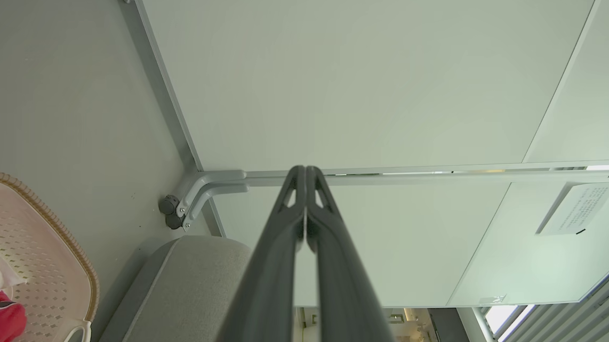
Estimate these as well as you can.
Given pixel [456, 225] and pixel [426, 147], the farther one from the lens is pixel [456, 225].
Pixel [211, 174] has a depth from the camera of 95.8 centimetres.
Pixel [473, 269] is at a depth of 130.0 centimetres.
